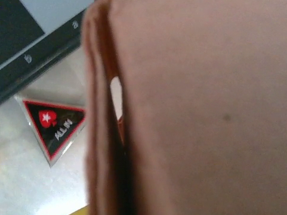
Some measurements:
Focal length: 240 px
- quick check: the spot at <5, 37> or the spot at <38, 129> closer to cam?
- the spot at <5, 37>
- quick check: the triangular black-and-red token near <57, 123> or the spot at <75, 3> closer to cam?
- the spot at <75, 3>
- quick check: the spot at <4, 22> or the spot at <28, 146> closer to cam?
- the spot at <4, 22>
- Report the depth value at the spot at <27, 134>. Use mm.
- approx. 202 millimeters
- How far away from the viewer does the spot at <16, 178> sit (mm)?
- approx. 205 millimeters
- What's the as-the-crow-flies distance from the triangular black-and-red token near <57, 123> to the spot at <16, 178> (mm)?
- approx. 65 millimeters
